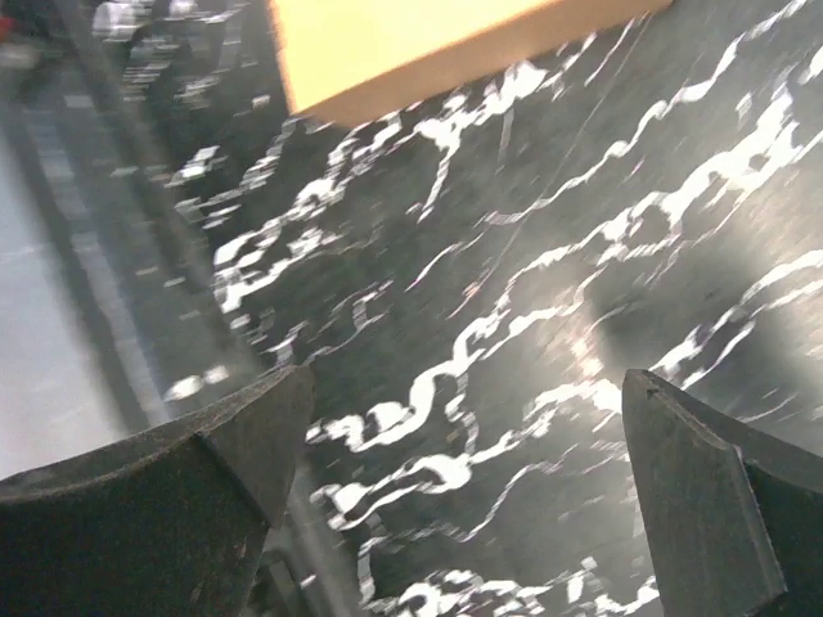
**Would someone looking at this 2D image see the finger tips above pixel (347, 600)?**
Yes

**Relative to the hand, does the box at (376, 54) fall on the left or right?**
Left

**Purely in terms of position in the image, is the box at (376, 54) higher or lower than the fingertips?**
Higher

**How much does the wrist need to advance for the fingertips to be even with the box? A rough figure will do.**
17 centimeters

